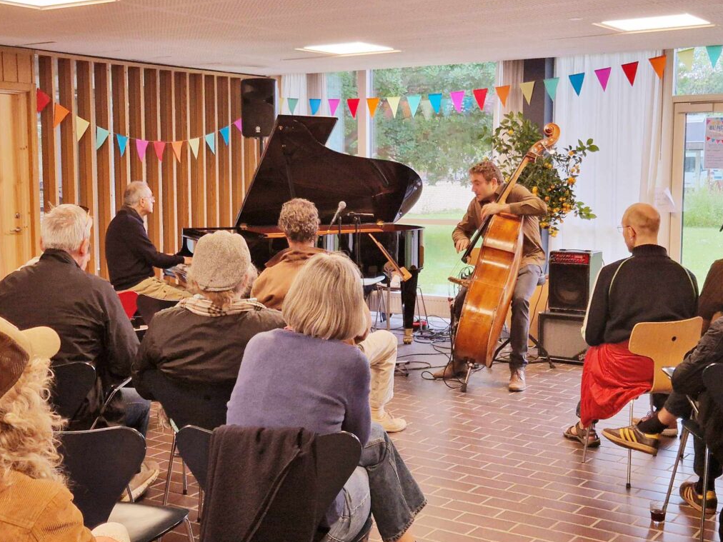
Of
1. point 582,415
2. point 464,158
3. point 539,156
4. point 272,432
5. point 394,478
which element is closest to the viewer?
point 272,432

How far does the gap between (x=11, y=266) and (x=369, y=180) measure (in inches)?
133

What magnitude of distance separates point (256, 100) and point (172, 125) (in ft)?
3.22

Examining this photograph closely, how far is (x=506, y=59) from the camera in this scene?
28.7 ft

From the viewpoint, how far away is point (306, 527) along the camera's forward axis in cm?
245

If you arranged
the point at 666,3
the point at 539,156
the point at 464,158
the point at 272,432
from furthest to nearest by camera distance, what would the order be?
the point at 464,158 → the point at 539,156 → the point at 666,3 → the point at 272,432

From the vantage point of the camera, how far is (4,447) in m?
1.45

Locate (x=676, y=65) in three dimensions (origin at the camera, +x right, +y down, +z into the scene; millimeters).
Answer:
(3024, -1973, 8184)

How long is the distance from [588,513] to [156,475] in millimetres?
2116

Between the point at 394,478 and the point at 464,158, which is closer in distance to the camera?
the point at 394,478

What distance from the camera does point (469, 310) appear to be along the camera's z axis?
5904mm

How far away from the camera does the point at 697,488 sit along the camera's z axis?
4042mm

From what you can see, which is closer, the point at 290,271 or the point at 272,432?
the point at 272,432

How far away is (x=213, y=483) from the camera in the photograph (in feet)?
8.03

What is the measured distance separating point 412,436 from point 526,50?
4294mm

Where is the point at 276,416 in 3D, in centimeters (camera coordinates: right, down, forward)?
(-25, 44, 255)

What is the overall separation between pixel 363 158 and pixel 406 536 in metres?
4.85

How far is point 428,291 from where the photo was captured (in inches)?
388

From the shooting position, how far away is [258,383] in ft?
8.48

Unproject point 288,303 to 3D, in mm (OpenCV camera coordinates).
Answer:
(-232, 104, 2707)

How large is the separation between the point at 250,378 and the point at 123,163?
21.3 feet

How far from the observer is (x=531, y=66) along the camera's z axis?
29.0 feet

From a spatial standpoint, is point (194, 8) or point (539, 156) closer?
point (194, 8)
